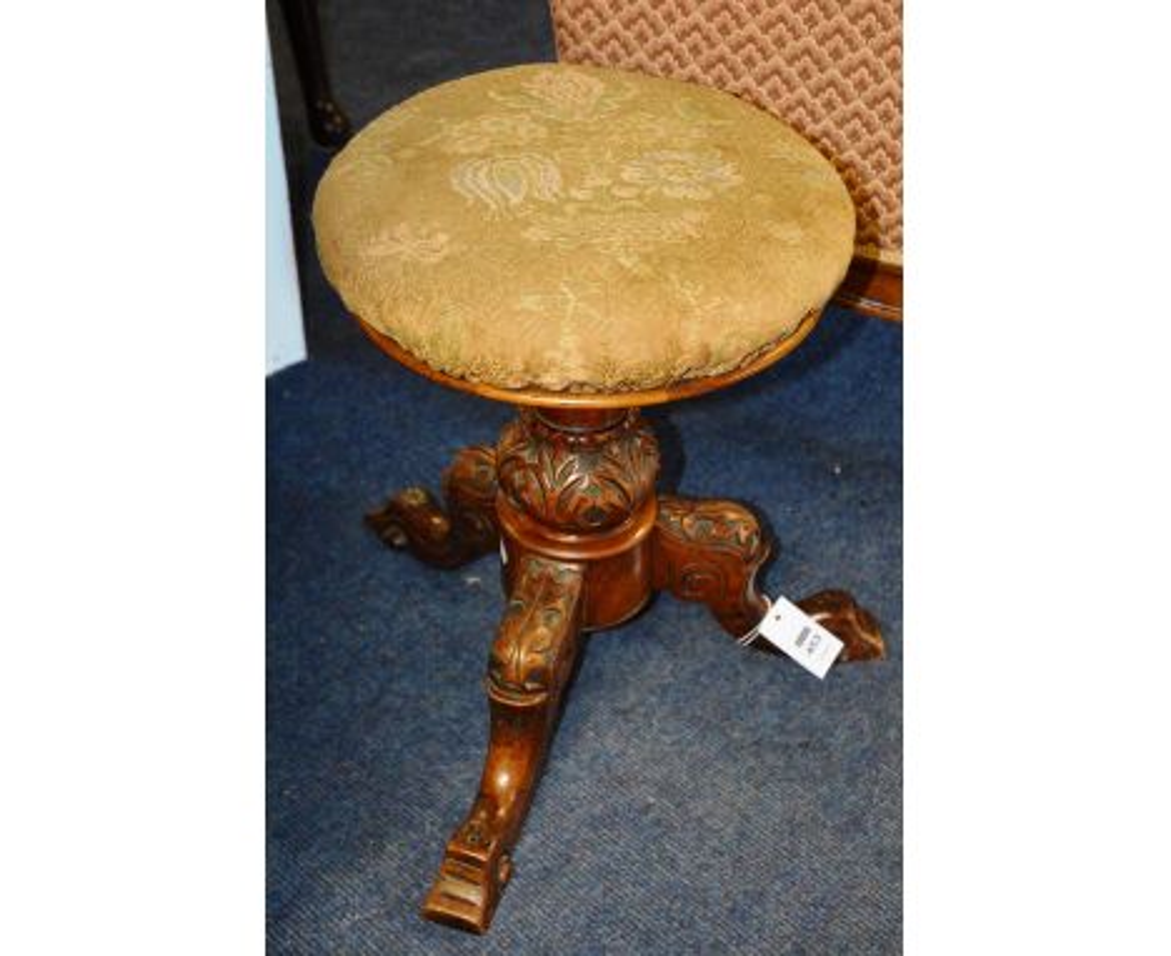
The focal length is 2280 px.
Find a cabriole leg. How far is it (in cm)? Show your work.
Pixel: (731, 569)
Opposite edges: (656, 524), (884, 654)
Apparent span = √((884 − 656)² + (654 − 524)²) = 262 px
True span ≈ 18.6 cm
Depth = focal length × true span / apparent span = 2280 × 18.6 / 262 = 161.9 cm
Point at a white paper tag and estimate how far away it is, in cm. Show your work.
Pixel: (799, 636)
Opposite edges: (769, 611), (831, 661)
Apparent span = √((831 − 769)² + (661 − 611)²) = 80 px
True span ≈ 5.7 cm
Depth = focal length × true span / apparent span = 2280 × 5.7 / 80 = 162.4 cm
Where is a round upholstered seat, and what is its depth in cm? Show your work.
Pixel: (584, 228)
Opposite edges: (314, 218), (849, 239)
Apparent span = √((849 − 314)² + (239 − 218)²) = 535 px
True span ≈ 32.0 cm
Depth = focal length × true span / apparent span = 2280 × 32.0 / 535 = 136.4 cm
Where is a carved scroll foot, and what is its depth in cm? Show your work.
Pixel: (514, 737)
Opposite edges: (459, 927), (559, 561)
Apparent span = √((559 − 459)² + (927 − 561)²) = 379 px
True span ≈ 25.0 cm
Depth = focal length × true span / apparent span = 2280 × 25.0 / 379 = 150.4 cm
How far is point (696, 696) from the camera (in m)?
1.63
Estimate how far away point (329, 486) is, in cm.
183.3
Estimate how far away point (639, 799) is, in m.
1.56
